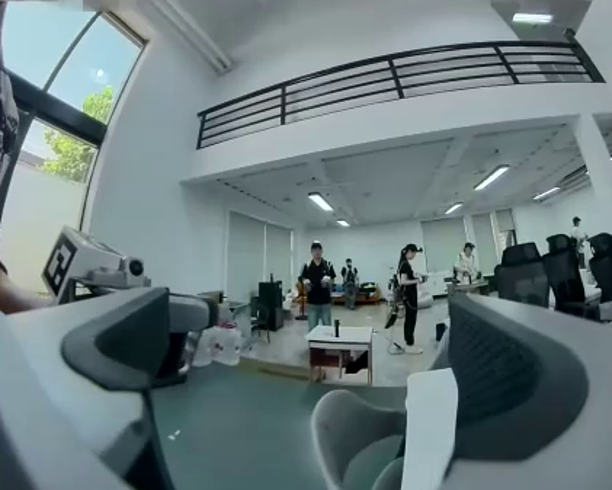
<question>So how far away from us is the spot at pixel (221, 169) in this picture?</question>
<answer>2695 mm</answer>
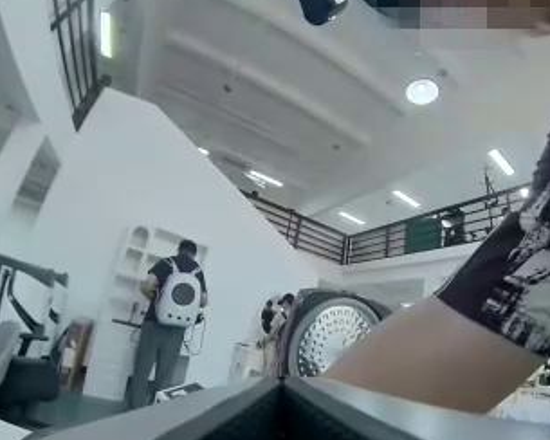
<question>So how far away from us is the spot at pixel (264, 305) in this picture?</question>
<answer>3831 mm</answer>
